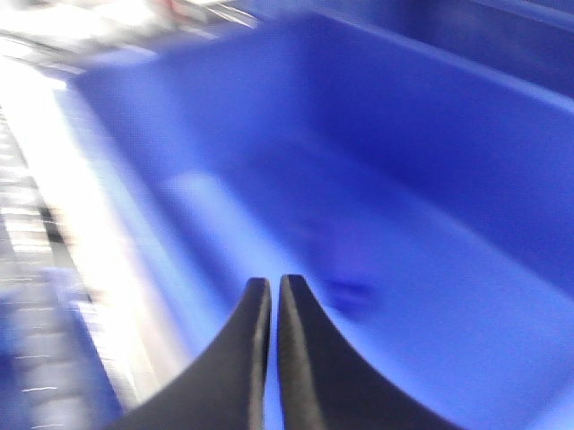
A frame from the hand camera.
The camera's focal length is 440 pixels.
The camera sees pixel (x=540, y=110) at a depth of 36.6 centimetres.
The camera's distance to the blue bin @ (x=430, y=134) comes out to 47.4 centimetres.
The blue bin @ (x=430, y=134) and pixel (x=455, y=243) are 11.7 centimetres apart.
